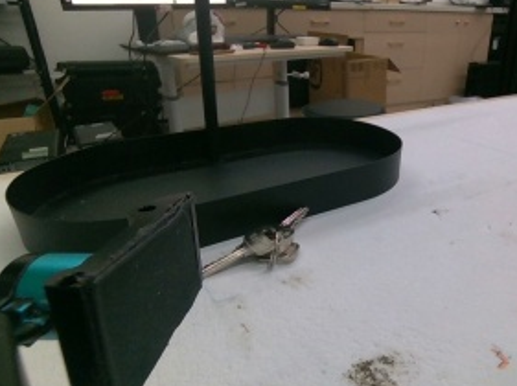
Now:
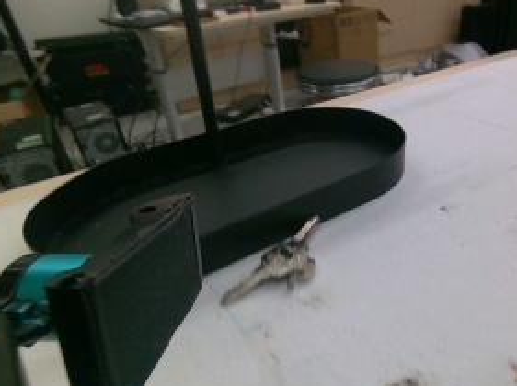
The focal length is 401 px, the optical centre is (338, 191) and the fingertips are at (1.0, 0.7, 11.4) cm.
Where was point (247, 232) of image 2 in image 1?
[232, 212]
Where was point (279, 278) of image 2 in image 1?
[259, 256]
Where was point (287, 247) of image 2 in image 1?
[272, 229]
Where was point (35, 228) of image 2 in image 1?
[18, 198]
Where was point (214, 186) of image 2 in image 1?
[207, 178]
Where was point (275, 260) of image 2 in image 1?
[257, 240]
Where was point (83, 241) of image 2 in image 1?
[67, 213]
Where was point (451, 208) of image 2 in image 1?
[443, 212]
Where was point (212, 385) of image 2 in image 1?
[175, 348]
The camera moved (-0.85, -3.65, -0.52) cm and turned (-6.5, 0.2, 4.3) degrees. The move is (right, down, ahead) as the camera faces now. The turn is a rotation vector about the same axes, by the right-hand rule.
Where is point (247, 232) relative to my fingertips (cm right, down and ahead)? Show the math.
Same point in image 1: (232, 212)
Lens distortion: small
Without the rotation = (232, 212) rotated by (6.5, -0.2, -4.3) degrees = (231, 174)
Disparity in y = 174 - 232 = -58 px
Pixels from centre = 174 - 191 = -17 px
Depth = (focal length * move down - pixels from centre * move ahead) / disparity = (401 * (-3.65) - (-17) * (-0.52)) / (-58) = (-1463.65 - 8.84) / (-58) = -1472.49 / (-58) = 25.4 cm
Right of the camera = (x - centre x) * depth / focal length = (247 - 338) * 25.4 / 401 = -5.8 cm
Down from the camera = (y - centre y) * depth / focal length = (232 - 191) * 25.4 / 401 = 2.6 cm
From the fingertips = (right, down, depth) - fingertips = (-5.8, 2.6, 25.4) - (1.0, 0.7, 11.4) = (-6.8, 1.9, 14.0) cm
Between the fingers? no
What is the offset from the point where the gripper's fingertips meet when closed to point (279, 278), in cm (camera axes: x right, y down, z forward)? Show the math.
Same point in image 1: (259, 256)
Lens distortion: small
Without the rotation = (259, 256) rotated by (6.5, -0.2, -4.3) degrees = (262, 216)
Disparity in y = 216 - 278 = -62 px
Pixels from centre = 216 - 191 = 25 px
Depth = (focal length * move down - pixels from centre * move ahead) / disparity = (401 * (-3.65) - 25 * (-0.52)) / (-62) = (-1463.65 - (-13)) / (-62) = -1450.65 / (-62) = 23.4 cm
Right of the camera = (x - centre x) * depth / focal length = (279 - 338) * 23.4 / 401 = -3.4 cm
Down from the camera = (y - centre y) * depth / focal length = (278 - 191) * 23.4 / 401 = 5.1 cm
From the fingertips = (right, down, depth) - fingertips = (-3.4, 5.1, 23.4) - (1.0, 0.7, 11.4) = (-4.4, 4.4, 12.0) cm
Between the fingers? no
